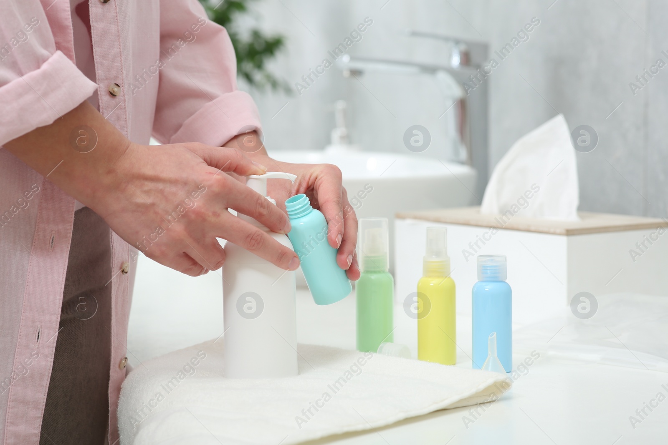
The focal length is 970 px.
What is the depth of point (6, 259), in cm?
84.3
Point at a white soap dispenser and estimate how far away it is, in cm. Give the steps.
Location: (259, 305)
Endpoints: (256, 175), (259, 378)
Size in pixels = √((259 − 256)² + (378 − 175)²) = 203 px
Real size ≈ 17.2 cm
Depth = focal length × real size / size in pixels = 970 × 17.2 / 203 = 82.2 cm
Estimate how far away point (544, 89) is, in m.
1.523
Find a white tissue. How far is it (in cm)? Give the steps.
Location: (536, 177)
Endpoints: (506, 214), (570, 135)
Size in pixels = √((570 − 506)² + (214 − 135)²) = 102 px
Real size ≈ 12.7 cm
Depth = focal length × real size / size in pixels = 970 × 12.7 / 102 = 120.8 cm
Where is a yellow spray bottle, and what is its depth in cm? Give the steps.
Location: (436, 303)
Endpoints: (435, 227), (437, 361)
Size in pixels = √((437 − 435)² + (361 − 227)²) = 134 px
Real size ≈ 12.9 cm
Depth = focal length × real size / size in pixels = 970 × 12.9 / 134 = 93.4 cm
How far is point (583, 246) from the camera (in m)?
1.063
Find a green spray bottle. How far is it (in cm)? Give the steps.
Location: (374, 286)
Endpoints: (374, 218), (374, 351)
Size in pixels = 351 − 218 = 133 px
Real size ≈ 13.2 cm
Depth = focal length × real size / size in pixels = 970 × 13.2 / 133 = 96.3 cm
